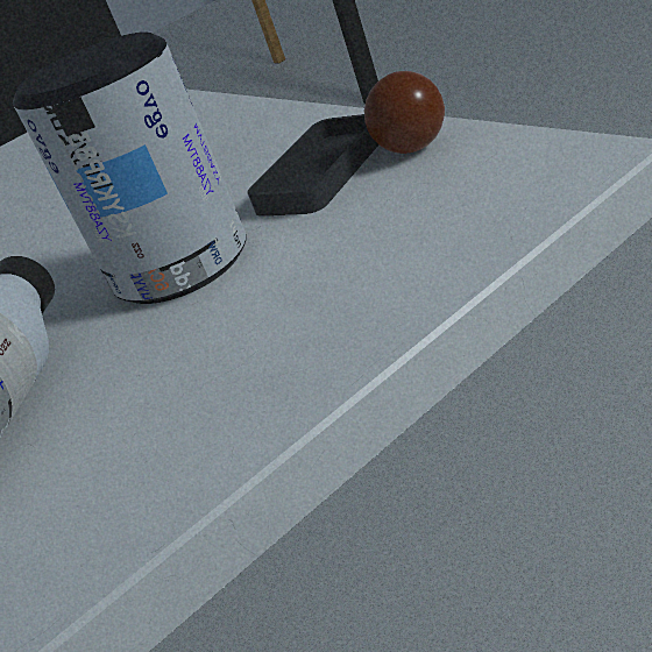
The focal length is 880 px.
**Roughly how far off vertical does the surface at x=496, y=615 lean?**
about 90°

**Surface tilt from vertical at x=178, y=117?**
about 0°

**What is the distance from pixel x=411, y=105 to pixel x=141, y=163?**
about 0.146 metres

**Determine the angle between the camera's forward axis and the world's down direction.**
about 59°

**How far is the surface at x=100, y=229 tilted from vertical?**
about 0°

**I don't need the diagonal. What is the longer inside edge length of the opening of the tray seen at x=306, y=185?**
about 0.085 metres

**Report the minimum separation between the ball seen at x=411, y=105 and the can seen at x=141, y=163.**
about 0.084 metres

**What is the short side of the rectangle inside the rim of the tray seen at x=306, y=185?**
about 0.040 metres

